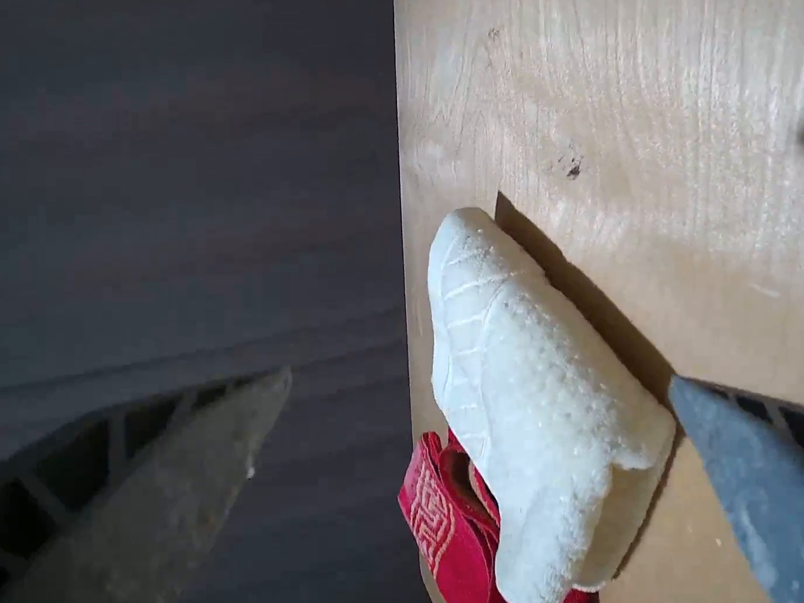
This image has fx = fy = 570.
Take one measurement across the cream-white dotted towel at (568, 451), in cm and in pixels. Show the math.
Actual size ≈ 20.7 cm
Edges: (493, 222), (610, 577)
Apparent size = sqrt((610 - 493)^2 + (577 - 222)^2) = 374 px
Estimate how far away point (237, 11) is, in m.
0.90
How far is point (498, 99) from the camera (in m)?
0.34
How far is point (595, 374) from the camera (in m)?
0.24
